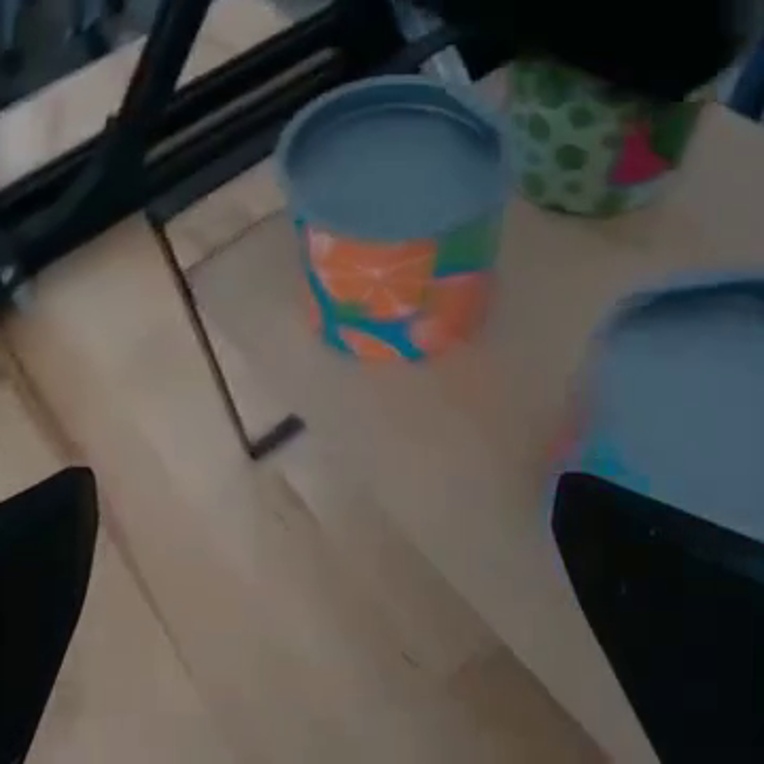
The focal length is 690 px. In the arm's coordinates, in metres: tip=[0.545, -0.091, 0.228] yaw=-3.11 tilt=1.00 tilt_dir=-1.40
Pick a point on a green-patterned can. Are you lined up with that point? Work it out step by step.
Green-patterned can: pixel (595, 145)
Going straight down, the gripper lands at: (420, 742)
Error right in the picture ≈ 0.078 m
Error up in the picture ≈ 0.130 m
Picture right, in the arm's axes = (cos(yaw), sin(yaw)) = (cos(-3.11), sin(-3.11)) = (-1.000, -0.032)
Picture up, in the arm's axes = (-sin(yaw), cos(yaw)) = (0.032, -1.000)
Move = error right * picture right + error up * picture up = 0.078 * (-1.000, -0.032) + 0.130 * (0.032, -1.000) = (-0.074, -0.132) m
New position = tip + move = (0.545, -0.091) + (-0.074, -0.132) = (0.471, -0.223) m
Distance to move = sqrt((-0.074)^2 + (-0.132)^2) = 0.151 m
Lined up (within 0.02 m)? 0.151 >= 0.02, so no
